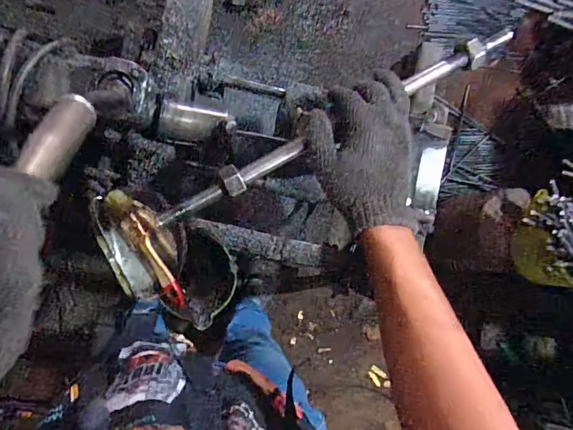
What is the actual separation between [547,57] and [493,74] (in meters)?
0.164

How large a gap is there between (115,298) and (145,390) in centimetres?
19.5

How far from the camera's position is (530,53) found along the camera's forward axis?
142.4 centimetres

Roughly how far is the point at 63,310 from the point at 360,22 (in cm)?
127.0

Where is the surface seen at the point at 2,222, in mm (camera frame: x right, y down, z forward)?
(-137, 4, 207)

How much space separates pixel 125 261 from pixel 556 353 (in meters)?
1.223

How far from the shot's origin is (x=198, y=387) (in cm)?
42.4

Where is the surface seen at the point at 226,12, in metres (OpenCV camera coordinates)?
(-0.179, -0.606, 1.296)

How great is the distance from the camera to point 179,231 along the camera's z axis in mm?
574

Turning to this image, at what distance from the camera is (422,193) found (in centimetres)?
69.5

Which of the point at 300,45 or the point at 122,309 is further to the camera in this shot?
the point at 300,45

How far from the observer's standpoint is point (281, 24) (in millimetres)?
1355

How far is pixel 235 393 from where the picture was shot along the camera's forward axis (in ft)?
1.411

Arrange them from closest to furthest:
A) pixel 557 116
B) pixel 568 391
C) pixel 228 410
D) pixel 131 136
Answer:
pixel 228 410 < pixel 131 136 < pixel 568 391 < pixel 557 116

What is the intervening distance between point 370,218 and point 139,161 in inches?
13.11

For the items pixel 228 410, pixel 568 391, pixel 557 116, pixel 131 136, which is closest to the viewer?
pixel 228 410

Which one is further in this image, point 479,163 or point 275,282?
point 479,163

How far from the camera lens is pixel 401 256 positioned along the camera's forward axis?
39.5cm

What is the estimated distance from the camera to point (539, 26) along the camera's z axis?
1381mm

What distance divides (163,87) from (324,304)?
950 mm

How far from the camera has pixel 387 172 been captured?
16.24 inches

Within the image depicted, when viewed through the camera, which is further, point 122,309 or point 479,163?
point 479,163

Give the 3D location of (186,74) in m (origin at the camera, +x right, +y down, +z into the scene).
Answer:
(-0.140, -0.196, 0.604)
